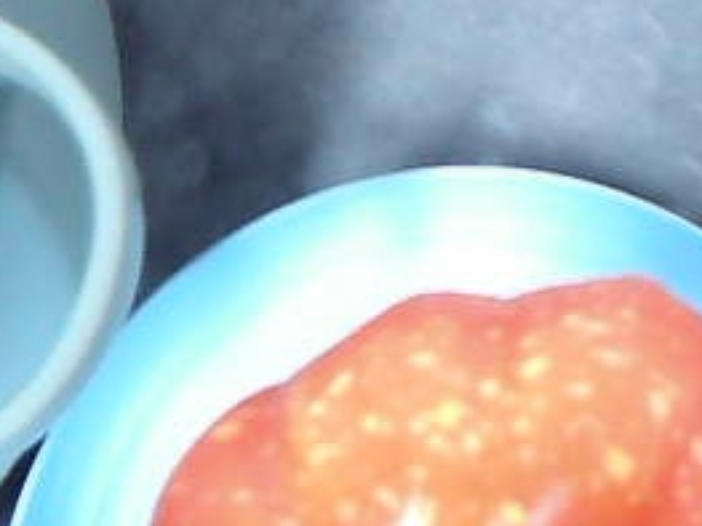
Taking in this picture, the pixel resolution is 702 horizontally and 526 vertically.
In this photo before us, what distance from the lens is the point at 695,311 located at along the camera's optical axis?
0.115 m

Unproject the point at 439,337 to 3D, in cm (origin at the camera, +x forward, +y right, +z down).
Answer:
(11.2, 0.8, 0.7)

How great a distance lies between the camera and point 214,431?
0.119m

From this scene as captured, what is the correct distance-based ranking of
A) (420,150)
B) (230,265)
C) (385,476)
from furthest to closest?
1. (420,150)
2. (230,265)
3. (385,476)

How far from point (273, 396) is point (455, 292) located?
0.81 inches

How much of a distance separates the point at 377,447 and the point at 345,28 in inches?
8.41

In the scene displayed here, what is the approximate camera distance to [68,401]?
0.172 meters

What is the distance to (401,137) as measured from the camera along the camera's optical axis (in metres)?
0.300

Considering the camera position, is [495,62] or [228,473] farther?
[495,62]

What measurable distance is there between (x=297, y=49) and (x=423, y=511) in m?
0.217

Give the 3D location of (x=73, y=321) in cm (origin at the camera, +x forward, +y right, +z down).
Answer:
(17.1, -3.8, 0.8)

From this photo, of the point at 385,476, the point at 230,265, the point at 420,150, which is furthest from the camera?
the point at 420,150

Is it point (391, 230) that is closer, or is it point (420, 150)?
point (391, 230)

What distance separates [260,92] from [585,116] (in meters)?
0.080

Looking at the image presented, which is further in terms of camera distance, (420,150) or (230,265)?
(420,150)

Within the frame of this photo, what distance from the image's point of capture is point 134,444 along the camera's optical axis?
281 millimetres

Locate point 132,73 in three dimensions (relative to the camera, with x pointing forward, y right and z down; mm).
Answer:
(307, -52, -46)

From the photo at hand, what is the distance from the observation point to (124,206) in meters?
0.175

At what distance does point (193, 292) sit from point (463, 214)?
2.46 inches

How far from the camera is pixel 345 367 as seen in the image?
11.3 centimetres

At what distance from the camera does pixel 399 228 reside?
0.910 ft

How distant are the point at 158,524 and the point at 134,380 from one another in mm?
163

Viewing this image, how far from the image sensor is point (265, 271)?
0.277m
